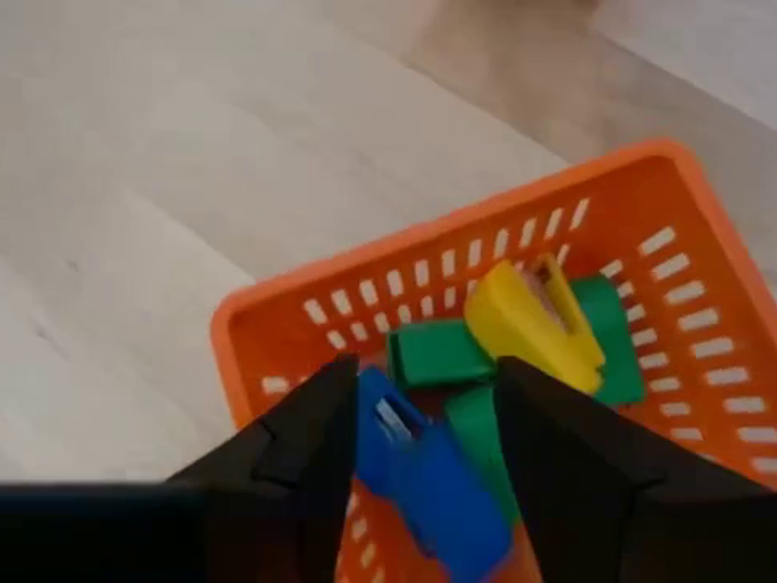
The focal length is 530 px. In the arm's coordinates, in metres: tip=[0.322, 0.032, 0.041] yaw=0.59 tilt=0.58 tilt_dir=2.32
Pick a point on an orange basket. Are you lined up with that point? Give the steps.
Orange basket: at (709, 308)
Going straight down, the gripper lands at: (434, 384)
Offset right in the image ~ 0.063 m
Offset up in the image ~ 0.017 m
Image right, in the arm's axes = (cos(yaw), sin(yaw)) = (cos(0.59), sin(0.59)) = (0.831, 0.556)
Image up, in the arm's axes = (-sin(yaw), cos(yaw)) = (-0.556, 0.831)
Move = offset right * image right + offset up * image up = 0.063 * (0.831, 0.556) + 0.017 * (-0.556, 0.831) = (0.043, 0.049) m
New position = tip + move = (0.322, 0.032) + (0.043, 0.049) = (0.365, 0.081) m
Length of the move = sqrt(0.043**2 + 0.049**2) = 0.065 m
Lined up (within 0.02 m)? 0.065 >= 0.02, so no
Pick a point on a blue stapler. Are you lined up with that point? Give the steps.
Blue stapler: at (389, 425)
Going straight down, the gripper lands at: (434, 384)
Offset right in the image ~ -0.012 m
Offset up in the image ~ -0.010 m
Image right, in the arm's axes = (cos(yaw), sin(yaw)) = (cos(0.59), sin(0.59)) = (0.831, 0.556)
Image up, in the arm's axes = (-sin(yaw), cos(yaw)) = (-0.556, 0.831)
Move = offset right * image right + offset up * image up = -0.012 * (0.831, 0.556) + (-0.010) * (-0.556, 0.831) = (-0.004, -0.015) m
New position = tip + move = (0.322, 0.032) + (-0.004, -0.015) = (0.318, 0.017) m
Length of the move = sqrt((-0.004)**2 + (-0.015)**2) = 0.016 m
Lined up (within 0.02 m)? 0.016 < 0.02, so yes
